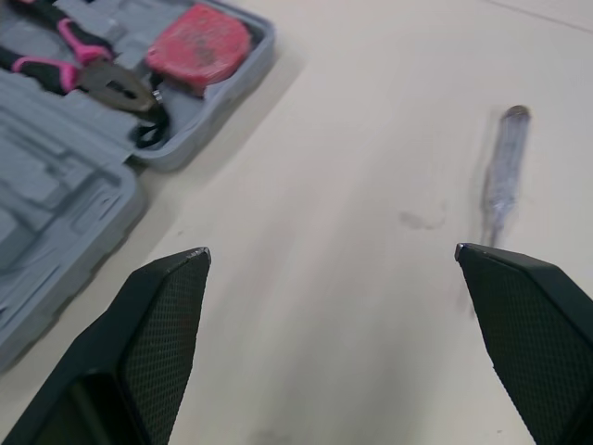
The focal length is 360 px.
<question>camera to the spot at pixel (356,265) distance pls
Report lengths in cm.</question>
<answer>18.3 cm</answer>
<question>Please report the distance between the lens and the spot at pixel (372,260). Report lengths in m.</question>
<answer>0.184 m</answer>
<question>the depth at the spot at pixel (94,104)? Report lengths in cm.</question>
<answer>21.7 cm</answer>
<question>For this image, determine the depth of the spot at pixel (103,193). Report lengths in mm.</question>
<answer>198 mm</answer>
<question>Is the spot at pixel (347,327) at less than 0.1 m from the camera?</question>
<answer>nope</answer>
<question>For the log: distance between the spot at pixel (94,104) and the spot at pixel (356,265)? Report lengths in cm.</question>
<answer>18.1 cm</answer>
